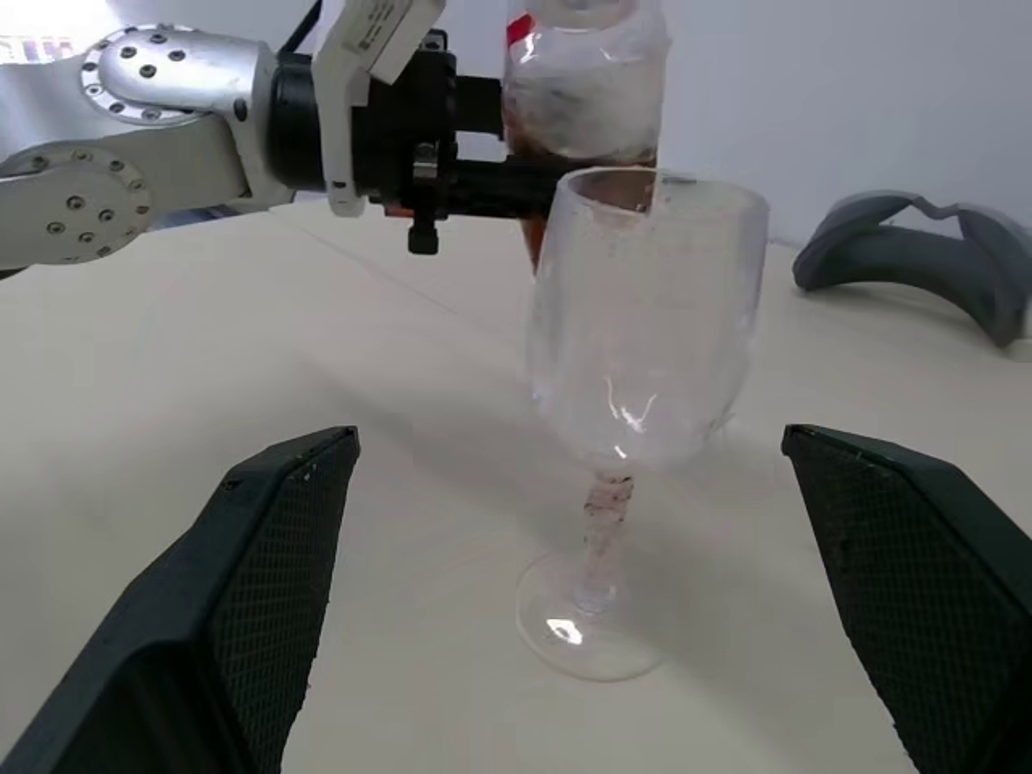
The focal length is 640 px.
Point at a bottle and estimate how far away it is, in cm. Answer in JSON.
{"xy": [586, 60], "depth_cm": 21.5}
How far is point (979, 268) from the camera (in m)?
0.48
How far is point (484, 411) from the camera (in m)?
0.38
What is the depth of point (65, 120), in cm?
21.6
